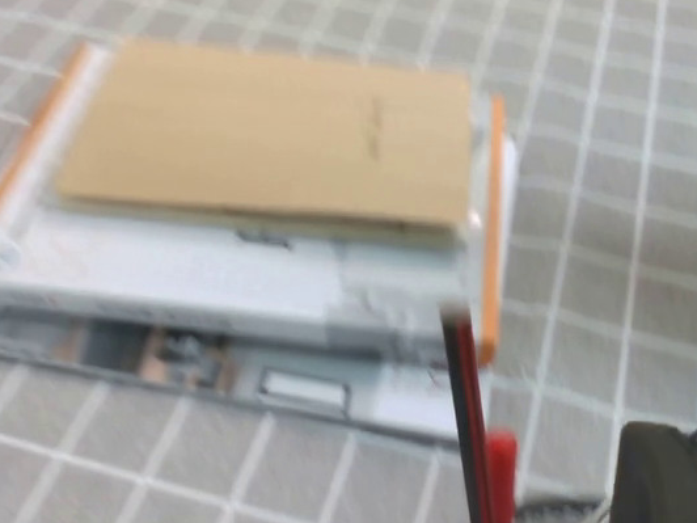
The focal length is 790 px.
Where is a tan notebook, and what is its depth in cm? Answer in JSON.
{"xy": [189, 129], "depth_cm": 42.6}
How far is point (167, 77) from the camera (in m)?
0.451
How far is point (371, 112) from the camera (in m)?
0.447
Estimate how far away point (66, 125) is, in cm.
43.4
